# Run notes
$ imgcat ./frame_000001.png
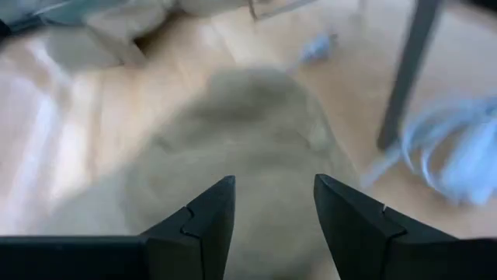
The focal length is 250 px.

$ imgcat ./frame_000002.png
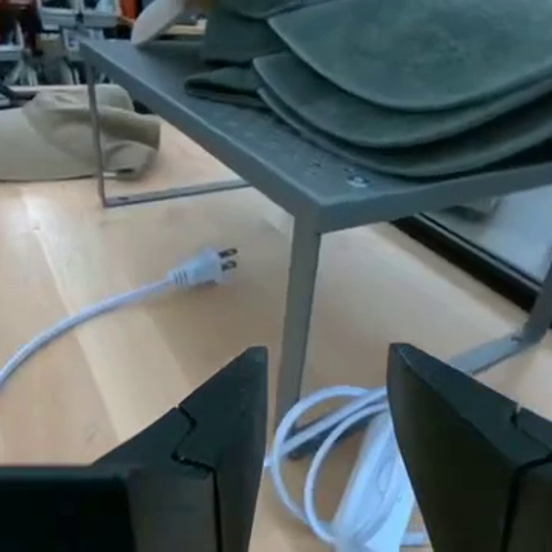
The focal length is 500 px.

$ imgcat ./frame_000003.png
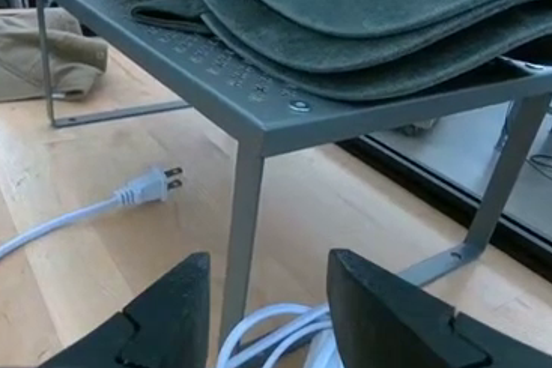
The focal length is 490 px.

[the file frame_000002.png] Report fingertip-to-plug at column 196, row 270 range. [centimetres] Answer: roughly 25.3 cm
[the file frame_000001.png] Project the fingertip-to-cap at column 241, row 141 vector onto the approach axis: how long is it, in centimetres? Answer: 10.0 cm.
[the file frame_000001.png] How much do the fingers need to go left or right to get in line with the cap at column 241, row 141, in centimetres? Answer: Probably 1.8 cm left.
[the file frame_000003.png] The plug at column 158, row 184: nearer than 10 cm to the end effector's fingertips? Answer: Nope
